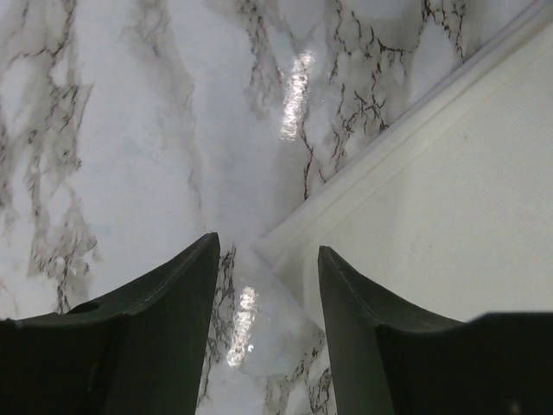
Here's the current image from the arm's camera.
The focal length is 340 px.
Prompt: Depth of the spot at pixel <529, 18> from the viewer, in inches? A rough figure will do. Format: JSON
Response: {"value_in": 7}

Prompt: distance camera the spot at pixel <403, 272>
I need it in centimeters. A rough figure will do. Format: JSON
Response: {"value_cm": 19}

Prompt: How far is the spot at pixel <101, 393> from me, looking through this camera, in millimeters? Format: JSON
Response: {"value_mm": 64}

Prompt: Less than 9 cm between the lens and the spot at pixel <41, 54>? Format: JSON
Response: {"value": false}

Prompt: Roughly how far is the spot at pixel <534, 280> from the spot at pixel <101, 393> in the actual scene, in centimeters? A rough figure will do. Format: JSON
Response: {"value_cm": 22}

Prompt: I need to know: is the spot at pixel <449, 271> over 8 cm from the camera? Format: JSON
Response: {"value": true}

